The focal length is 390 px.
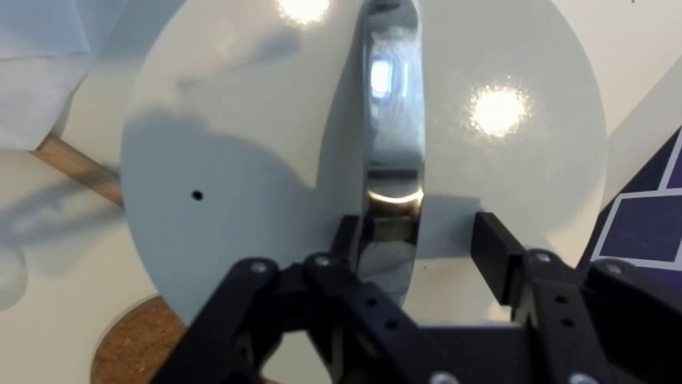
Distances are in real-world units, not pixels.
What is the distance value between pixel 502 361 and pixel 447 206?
3.51 inches

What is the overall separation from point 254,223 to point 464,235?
0.091 meters

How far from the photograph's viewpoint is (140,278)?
300 millimetres

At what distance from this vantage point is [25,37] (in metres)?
0.243

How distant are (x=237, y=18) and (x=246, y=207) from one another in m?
0.070

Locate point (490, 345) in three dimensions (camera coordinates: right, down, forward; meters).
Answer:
(0.033, 0.035, 0.089)

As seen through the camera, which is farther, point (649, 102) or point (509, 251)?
point (649, 102)

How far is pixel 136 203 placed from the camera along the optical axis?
0.505ft

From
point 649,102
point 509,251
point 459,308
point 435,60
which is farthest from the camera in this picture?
point 649,102

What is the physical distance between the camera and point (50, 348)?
12.23 inches

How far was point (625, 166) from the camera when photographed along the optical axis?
1.018 ft

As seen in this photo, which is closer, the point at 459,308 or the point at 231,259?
the point at 231,259

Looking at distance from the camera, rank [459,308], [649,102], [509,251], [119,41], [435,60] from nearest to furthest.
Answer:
1. [509,251]
2. [435,60]
3. [459,308]
4. [119,41]
5. [649,102]

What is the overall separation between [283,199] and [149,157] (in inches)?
2.07

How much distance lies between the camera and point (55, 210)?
0.279 m

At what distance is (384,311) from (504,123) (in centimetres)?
10.6

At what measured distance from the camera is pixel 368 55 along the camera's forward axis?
0.139 meters

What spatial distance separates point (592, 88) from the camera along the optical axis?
6.30 inches

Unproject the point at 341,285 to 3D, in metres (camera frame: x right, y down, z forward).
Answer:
(-0.001, 0.025, 0.107)

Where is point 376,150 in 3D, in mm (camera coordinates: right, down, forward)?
(12, -15, 139)

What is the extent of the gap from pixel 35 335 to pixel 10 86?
19.0 cm

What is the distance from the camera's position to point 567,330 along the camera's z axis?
8.5cm
